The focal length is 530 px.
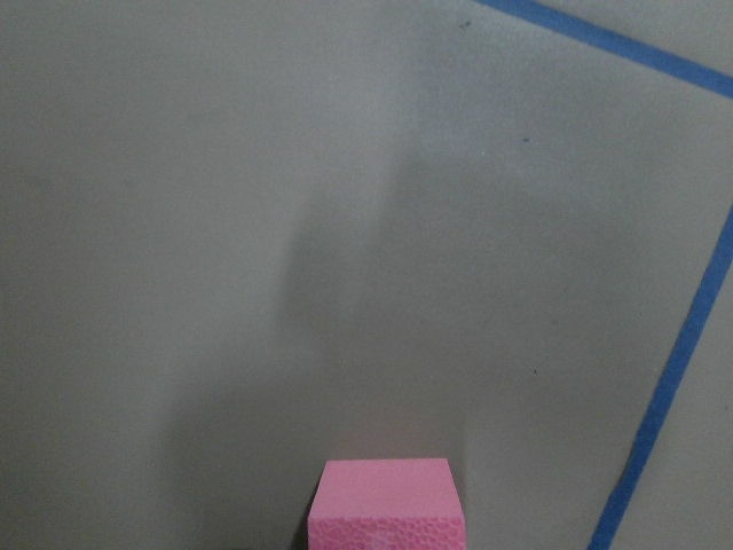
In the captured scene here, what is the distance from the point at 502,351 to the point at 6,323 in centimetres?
25.4

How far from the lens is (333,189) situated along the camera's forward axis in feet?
0.870

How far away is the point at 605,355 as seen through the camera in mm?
260

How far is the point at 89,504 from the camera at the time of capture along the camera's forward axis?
0.893 feet

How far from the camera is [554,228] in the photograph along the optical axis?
26.0 cm

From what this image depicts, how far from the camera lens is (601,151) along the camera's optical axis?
10.19 inches

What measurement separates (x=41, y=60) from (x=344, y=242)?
7.17 inches

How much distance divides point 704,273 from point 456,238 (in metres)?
0.121

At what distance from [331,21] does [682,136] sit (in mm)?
181

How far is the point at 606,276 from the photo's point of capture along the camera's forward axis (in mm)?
259

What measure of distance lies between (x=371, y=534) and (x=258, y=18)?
24.3cm

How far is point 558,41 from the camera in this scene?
25.9 centimetres

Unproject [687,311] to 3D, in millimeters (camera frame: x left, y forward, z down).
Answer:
(-156, 258, 18)

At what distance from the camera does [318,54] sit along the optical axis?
0.869 feet

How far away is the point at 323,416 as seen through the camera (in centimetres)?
26.7

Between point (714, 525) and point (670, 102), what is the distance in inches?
8.20

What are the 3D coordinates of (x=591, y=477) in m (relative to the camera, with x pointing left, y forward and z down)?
(-0.110, 0.261, 0.101)

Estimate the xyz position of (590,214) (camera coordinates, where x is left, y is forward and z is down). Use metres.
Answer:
(-0.109, 0.260, -0.029)
